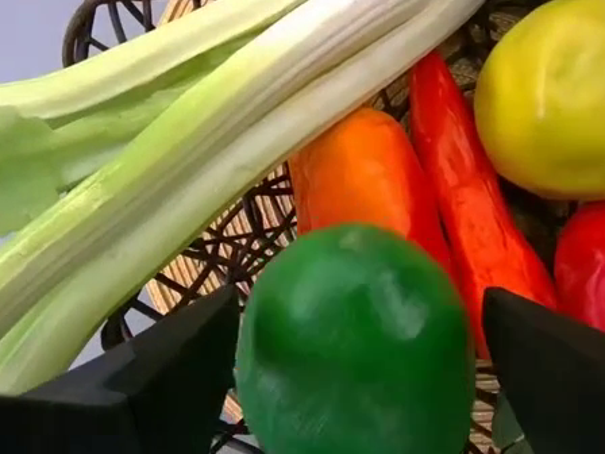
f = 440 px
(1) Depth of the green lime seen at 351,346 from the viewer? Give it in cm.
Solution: 9.9
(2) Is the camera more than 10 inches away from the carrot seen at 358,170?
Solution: No
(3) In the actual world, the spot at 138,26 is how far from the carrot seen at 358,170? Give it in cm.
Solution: 10.2
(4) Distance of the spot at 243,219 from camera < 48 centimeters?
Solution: Yes
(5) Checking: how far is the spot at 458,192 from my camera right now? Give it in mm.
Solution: 176
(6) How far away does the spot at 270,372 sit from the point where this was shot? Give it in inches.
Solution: 4.1
